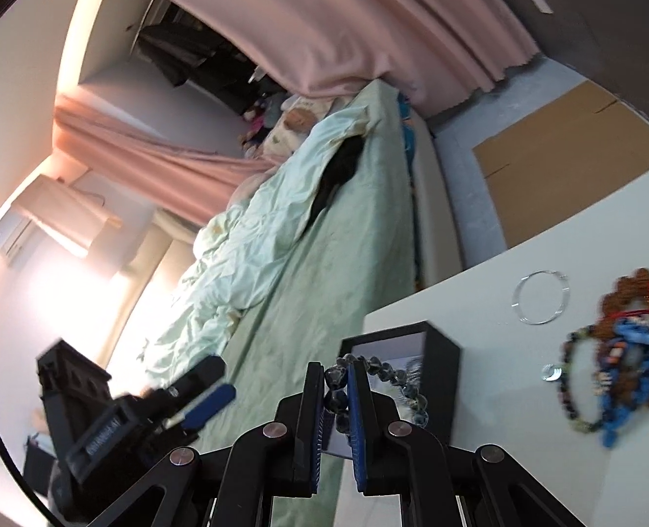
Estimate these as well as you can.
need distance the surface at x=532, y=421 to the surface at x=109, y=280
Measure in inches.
Approx. 93.6 in.
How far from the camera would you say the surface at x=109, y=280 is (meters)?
Approx. 1.797 m.
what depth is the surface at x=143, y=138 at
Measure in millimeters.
Approx. 1698 mm.
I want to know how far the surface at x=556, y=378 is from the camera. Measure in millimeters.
Approx. 151 mm.
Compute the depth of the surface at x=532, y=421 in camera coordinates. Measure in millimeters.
Approx. 148 mm.
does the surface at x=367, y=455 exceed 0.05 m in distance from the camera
Yes.
